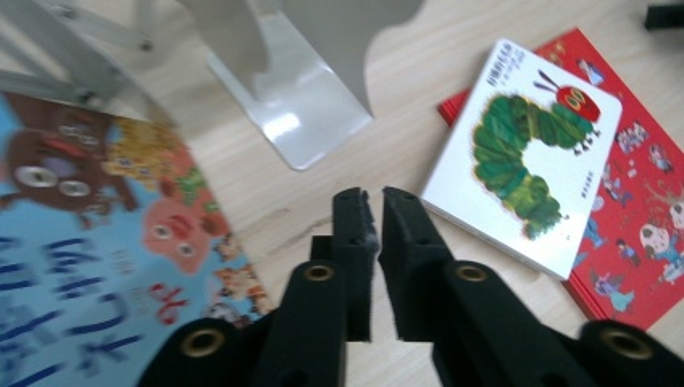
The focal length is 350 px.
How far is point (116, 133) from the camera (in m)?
0.227
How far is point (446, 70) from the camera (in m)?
0.332
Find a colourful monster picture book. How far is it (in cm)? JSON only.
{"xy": [125, 262], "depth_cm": 18.0}
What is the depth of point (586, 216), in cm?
28.2
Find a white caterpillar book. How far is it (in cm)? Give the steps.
Pixel: (512, 186)
Edge pixels: (456, 121), (596, 191)
Size in the image = √((596 - 456)² + (191 - 121)²) = 157 px
Physical size ≈ 13.0 cm
Depth = focal length × physical size / size in the image = 350 × 13.0 / 157 = 29.0 cm
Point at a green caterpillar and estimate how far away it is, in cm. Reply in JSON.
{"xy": [517, 123], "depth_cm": 29.9}
